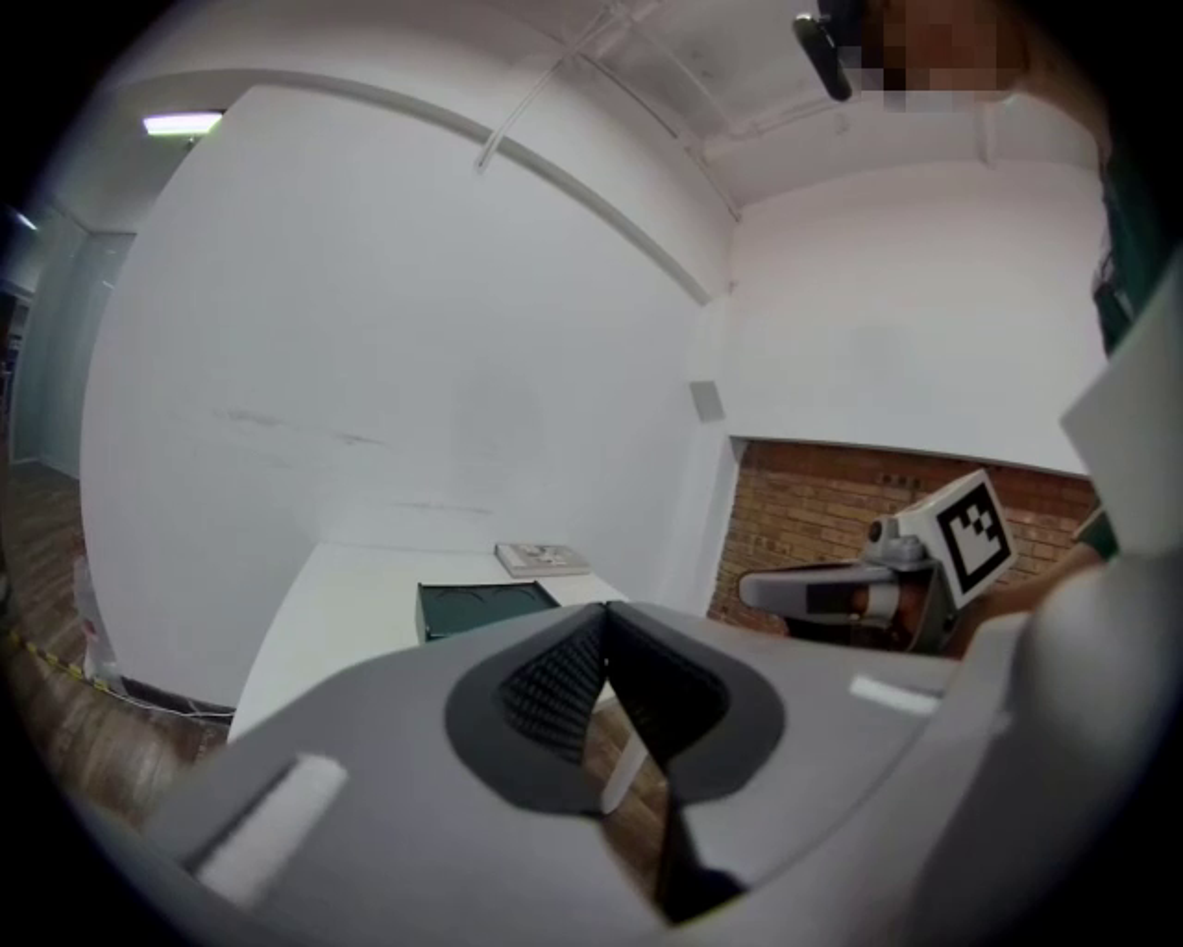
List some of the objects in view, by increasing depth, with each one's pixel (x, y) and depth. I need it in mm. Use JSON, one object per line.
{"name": "dark green box", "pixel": [444, 611], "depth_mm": 378}
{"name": "white book", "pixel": [520, 561], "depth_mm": 747}

